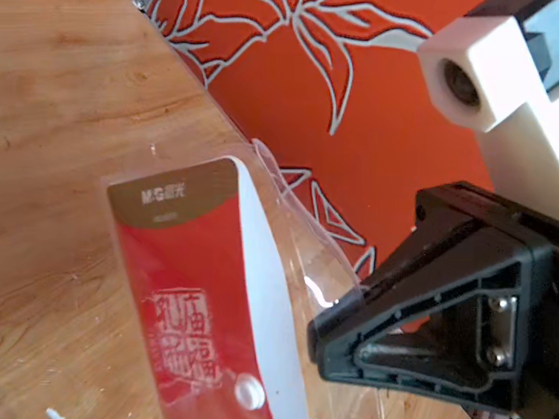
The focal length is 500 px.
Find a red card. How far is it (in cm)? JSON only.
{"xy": [197, 246], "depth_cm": 17.4}
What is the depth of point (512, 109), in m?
0.167
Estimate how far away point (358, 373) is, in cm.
18.6
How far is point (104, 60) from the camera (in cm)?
58.1
